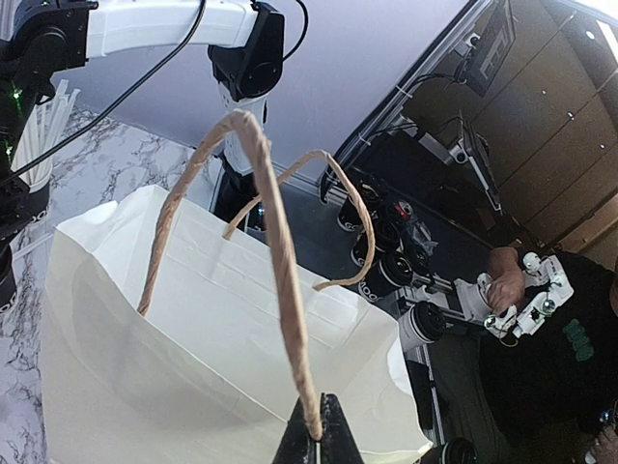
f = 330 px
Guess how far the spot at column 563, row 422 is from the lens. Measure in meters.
0.656 meters
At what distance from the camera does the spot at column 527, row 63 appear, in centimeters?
205.2 centimeters
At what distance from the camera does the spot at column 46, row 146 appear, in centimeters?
35.4 centimeters
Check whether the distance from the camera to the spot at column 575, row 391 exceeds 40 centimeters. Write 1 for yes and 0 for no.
1
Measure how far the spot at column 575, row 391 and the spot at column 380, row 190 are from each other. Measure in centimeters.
85.2 centimeters
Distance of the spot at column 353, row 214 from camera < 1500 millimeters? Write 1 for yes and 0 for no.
1
